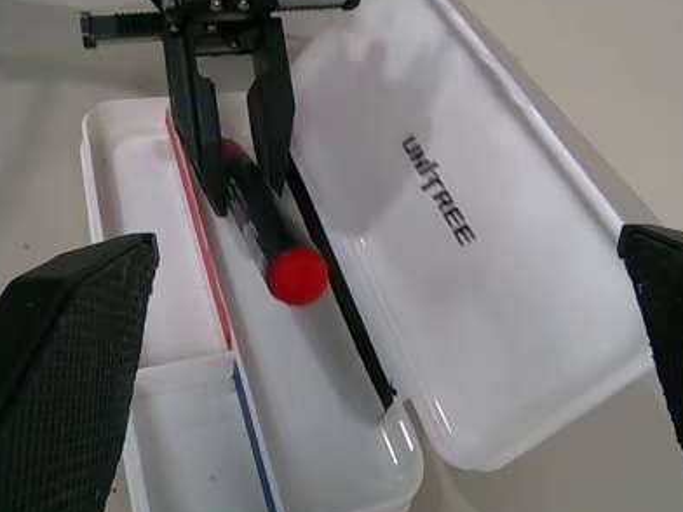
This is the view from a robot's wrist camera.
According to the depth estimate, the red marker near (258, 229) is 0.230 m from the camera.
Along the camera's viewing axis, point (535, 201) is 0.211 m out.
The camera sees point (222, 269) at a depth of 0.265 m.
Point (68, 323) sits 0.072 m from the camera.
